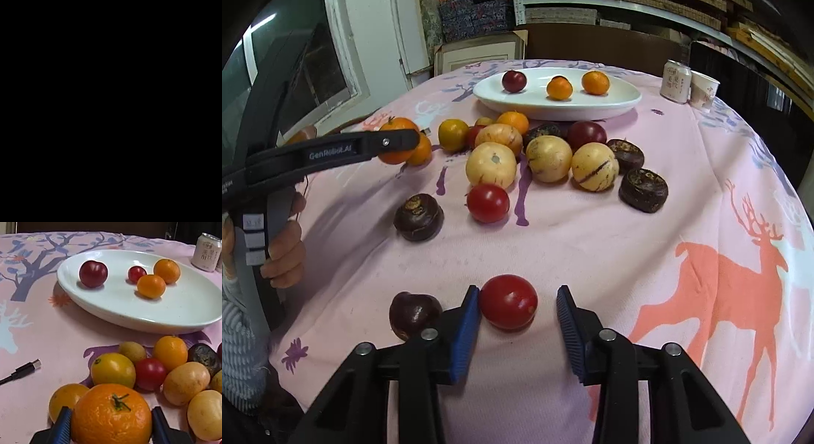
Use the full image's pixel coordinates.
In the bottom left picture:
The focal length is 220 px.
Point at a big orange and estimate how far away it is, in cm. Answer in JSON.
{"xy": [112, 424], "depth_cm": 9.9}
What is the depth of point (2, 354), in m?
0.207
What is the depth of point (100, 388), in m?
0.115
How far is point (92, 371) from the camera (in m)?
0.178
